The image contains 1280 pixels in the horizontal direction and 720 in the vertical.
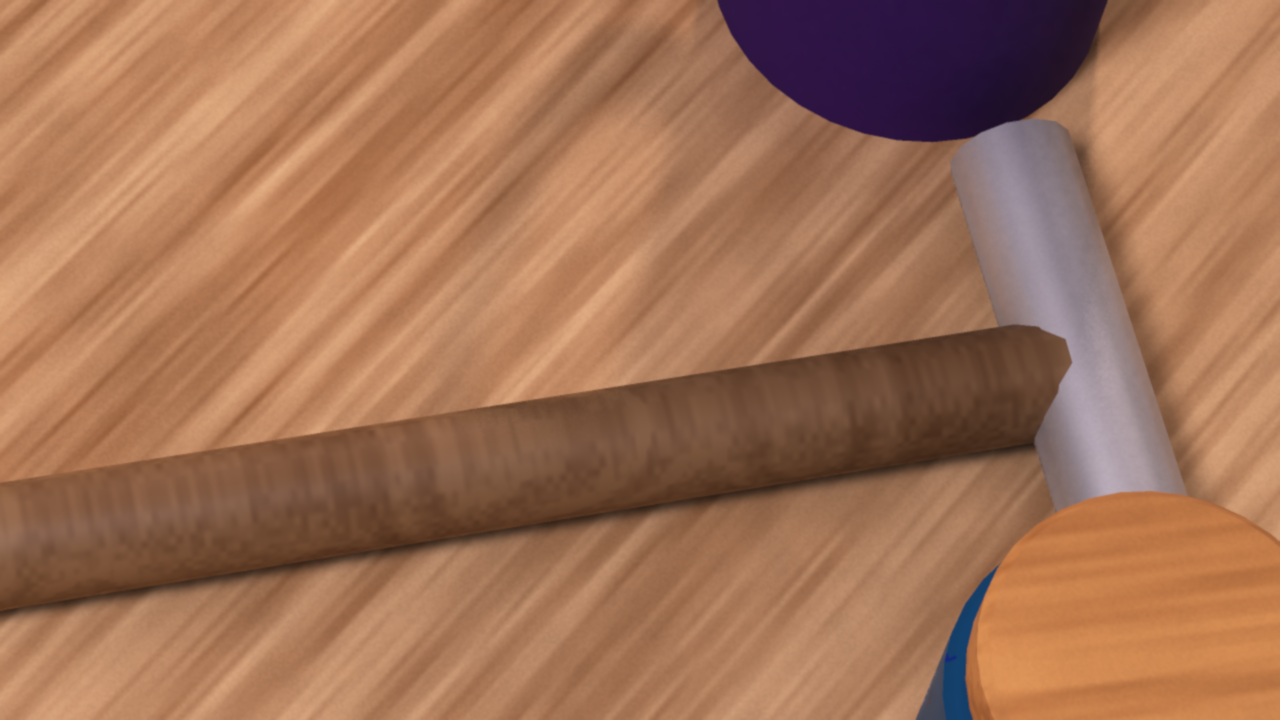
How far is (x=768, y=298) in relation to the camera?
858mm

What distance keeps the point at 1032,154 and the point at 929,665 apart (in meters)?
0.113

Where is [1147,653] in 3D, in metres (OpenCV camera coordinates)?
(0.088, 0.051, 0.695)

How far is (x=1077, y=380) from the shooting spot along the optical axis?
2.714 feet

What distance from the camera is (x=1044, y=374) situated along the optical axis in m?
0.828

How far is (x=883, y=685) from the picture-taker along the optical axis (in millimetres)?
817

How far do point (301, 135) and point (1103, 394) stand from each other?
181 mm

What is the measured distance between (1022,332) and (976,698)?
0.153 metres

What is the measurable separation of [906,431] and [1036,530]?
11.9 centimetres

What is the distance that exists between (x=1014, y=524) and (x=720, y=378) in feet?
0.233

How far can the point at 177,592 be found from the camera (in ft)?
2.660

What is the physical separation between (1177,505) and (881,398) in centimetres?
12.1

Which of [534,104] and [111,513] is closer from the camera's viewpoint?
[111,513]

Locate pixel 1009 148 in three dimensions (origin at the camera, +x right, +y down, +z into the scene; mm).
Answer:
(78, -45, 852)

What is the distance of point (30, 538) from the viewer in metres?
0.786

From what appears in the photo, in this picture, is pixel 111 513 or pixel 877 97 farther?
pixel 877 97

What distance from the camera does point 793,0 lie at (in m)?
0.855

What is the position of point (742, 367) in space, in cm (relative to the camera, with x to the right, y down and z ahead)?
(2.1, 0.2, 82.7)

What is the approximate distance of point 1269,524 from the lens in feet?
2.772

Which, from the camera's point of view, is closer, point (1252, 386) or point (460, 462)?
point (460, 462)

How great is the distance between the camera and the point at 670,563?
0.826m
